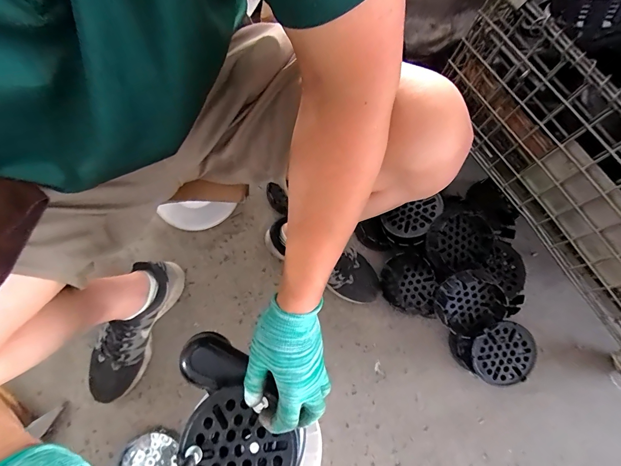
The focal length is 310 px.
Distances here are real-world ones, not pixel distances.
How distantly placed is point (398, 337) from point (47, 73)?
70.7 centimetres

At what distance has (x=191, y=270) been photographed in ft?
2.415

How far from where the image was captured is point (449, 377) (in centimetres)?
67.5

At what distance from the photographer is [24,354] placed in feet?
1.244

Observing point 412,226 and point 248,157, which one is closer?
point 248,157

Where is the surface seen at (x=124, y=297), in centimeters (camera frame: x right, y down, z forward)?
(-32.4, 11.2, 54.8)

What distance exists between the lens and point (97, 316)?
0.484 meters

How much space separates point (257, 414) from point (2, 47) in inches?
16.05

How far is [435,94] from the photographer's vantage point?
0.296m

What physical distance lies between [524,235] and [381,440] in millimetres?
570

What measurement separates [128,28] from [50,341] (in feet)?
1.330

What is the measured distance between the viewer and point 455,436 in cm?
64.8

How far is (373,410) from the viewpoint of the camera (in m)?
0.659

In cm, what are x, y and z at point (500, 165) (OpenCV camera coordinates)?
(39.7, -14.1, 65.7)

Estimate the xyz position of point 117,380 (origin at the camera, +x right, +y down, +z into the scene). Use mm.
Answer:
(-378, 289, 615)

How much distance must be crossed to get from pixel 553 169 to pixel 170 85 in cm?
60.6

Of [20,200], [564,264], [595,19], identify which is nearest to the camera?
[20,200]

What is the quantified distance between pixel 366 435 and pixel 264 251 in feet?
1.469

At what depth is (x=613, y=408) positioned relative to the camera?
26.16 inches

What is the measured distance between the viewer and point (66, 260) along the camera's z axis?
39.0 centimetres

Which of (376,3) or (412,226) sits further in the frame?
(412,226)

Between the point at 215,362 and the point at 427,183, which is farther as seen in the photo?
the point at 215,362

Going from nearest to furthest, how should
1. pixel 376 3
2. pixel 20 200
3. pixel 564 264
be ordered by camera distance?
pixel 376 3 → pixel 20 200 → pixel 564 264
